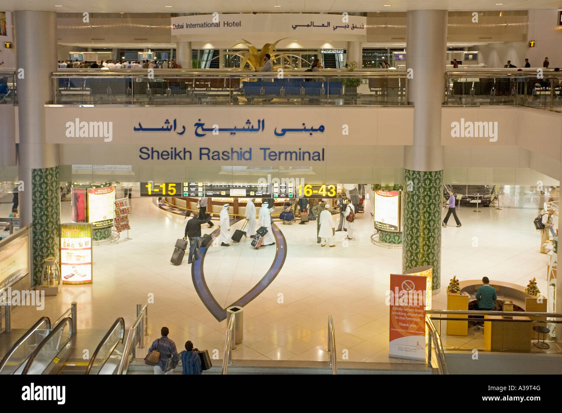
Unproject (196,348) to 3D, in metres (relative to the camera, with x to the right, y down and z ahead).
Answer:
(-1.20, 2.01, 8.82)

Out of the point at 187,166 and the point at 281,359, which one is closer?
the point at 281,359

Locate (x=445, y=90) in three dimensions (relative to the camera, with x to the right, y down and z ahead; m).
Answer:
(3.28, -2.32, 12.40)

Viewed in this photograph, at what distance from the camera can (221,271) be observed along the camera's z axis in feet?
46.3

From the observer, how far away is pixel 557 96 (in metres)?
10.9

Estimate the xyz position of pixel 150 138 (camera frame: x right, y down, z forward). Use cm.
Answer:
(-272, -143, 1298)

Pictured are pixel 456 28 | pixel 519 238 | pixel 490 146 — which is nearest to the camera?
pixel 490 146

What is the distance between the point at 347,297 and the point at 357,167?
9.75 ft

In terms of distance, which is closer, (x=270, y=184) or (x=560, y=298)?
(x=560, y=298)

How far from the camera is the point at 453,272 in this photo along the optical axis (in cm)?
1371

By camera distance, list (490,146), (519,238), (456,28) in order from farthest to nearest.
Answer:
(456,28)
(519,238)
(490,146)

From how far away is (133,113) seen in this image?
42.4 feet

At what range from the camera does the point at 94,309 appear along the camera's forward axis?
455 inches

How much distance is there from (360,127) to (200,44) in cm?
1134

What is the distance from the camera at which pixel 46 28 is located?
12789 millimetres

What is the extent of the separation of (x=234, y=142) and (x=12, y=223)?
17.7ft

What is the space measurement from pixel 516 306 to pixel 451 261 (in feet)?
13.2

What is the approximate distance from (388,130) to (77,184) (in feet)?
26.0

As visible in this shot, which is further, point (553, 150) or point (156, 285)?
point (156, 285)

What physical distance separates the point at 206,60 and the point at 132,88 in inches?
531

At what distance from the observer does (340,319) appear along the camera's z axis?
11.1m

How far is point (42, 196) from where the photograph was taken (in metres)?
13.1

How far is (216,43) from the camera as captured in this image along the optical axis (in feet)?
70.2
